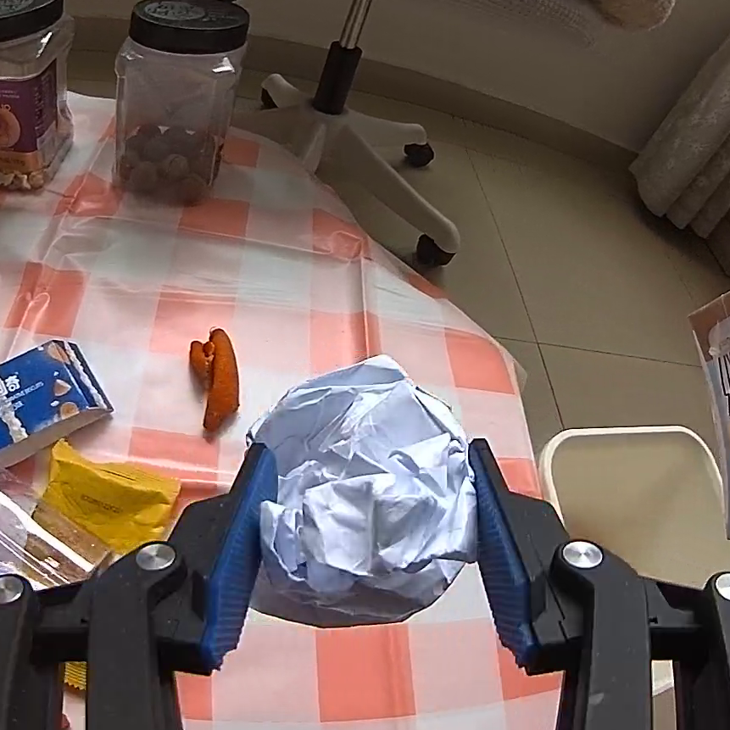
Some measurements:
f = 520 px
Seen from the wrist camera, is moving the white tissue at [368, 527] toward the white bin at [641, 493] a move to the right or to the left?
Right.
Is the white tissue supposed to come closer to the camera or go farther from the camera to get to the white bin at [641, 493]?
Farther.
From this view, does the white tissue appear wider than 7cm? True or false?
False.
